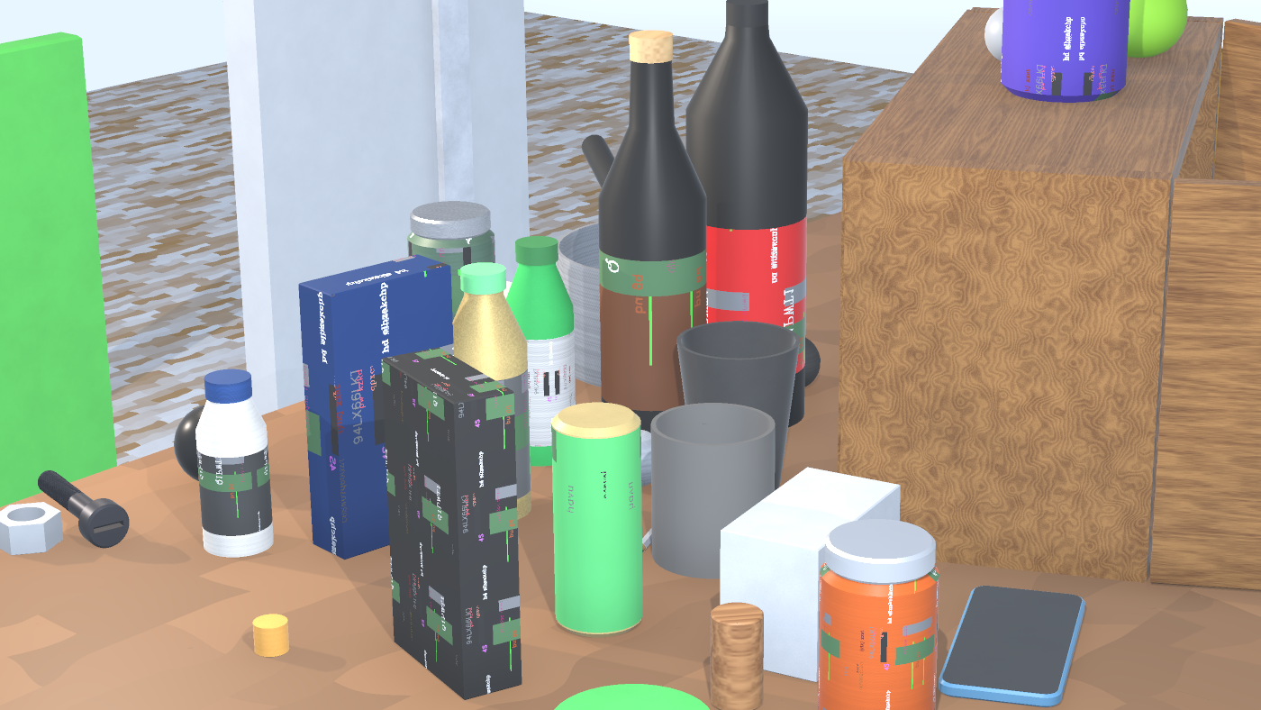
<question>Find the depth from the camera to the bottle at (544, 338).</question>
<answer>The bottle at (544, 338) is at a depth of 1.74 meters.</answer>
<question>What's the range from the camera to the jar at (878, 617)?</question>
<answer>In camera coordinates, the jar at (878, 617) has a depth of 1.34 meters.</answer>
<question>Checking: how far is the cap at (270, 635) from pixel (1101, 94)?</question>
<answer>The distance of the cap at (270, 635) from pixel (1101, 94) is about 0.66 meters.</answer>
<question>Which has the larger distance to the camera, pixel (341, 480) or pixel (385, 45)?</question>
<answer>From the camera's viewpoint, the farther of pixel (341, 480) and pixel (385, 45) is pixel (385, 45).</answer>
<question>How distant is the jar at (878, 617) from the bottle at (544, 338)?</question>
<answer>The straight-line distance between the bottle at (544, 338) and the jar at (878, 617) is 0.47 meters.</answer>
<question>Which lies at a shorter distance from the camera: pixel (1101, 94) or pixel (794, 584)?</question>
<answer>Comparing pixel (1101, 94) with pixel (794, 584), the nearer to the camera is pixel (794, 584).</answer>
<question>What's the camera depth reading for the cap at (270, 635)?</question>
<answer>The distance between the lens and the cap at (270, 635) is 1.47 meters.</answer>
